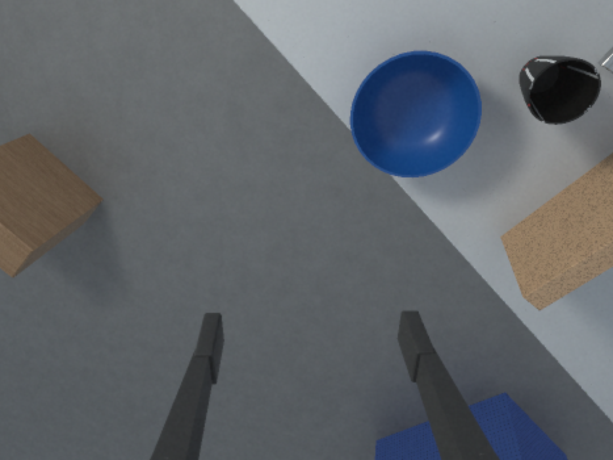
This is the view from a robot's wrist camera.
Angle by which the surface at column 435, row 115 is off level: 5 degrees
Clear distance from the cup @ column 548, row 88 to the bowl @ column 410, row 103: 4 cm
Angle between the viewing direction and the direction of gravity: 31 degrees
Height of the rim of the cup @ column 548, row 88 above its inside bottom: 8 cm
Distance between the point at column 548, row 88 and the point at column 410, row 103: 14 cm
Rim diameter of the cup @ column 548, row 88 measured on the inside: 5 cm
